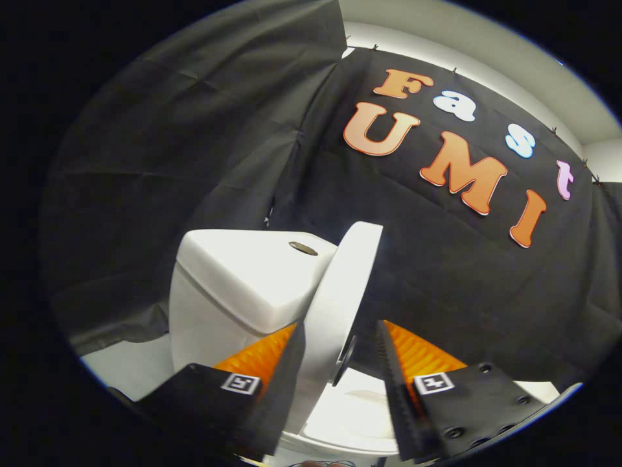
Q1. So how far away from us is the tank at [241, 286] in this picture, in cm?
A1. Looks like 17.3 centimeters.

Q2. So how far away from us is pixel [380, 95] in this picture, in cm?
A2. Looks like 96.1 centimeters.

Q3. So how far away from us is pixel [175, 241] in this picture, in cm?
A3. Looks like 82.4 centimeters.

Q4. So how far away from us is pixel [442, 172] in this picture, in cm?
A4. Looks like 84.7 centimeters.

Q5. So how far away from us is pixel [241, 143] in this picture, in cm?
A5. Looks like 86.5 centimeters.

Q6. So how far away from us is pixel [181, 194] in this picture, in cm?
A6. Looks like 76.7 centimeters.

